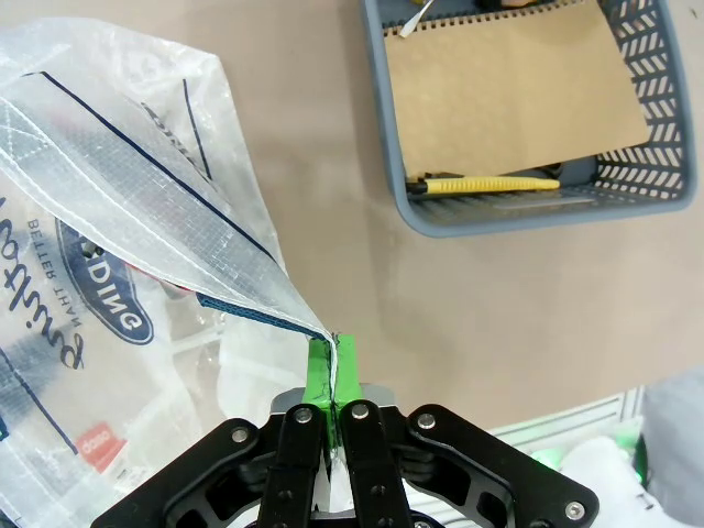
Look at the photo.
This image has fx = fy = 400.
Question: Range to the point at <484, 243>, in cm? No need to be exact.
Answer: 34

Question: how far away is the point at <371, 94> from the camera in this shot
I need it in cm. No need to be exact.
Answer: 31

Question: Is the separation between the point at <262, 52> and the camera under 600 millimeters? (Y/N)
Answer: Y

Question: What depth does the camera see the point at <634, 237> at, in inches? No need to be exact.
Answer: 14

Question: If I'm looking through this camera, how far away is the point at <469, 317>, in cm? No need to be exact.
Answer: 36

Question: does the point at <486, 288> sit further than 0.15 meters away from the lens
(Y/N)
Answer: Y

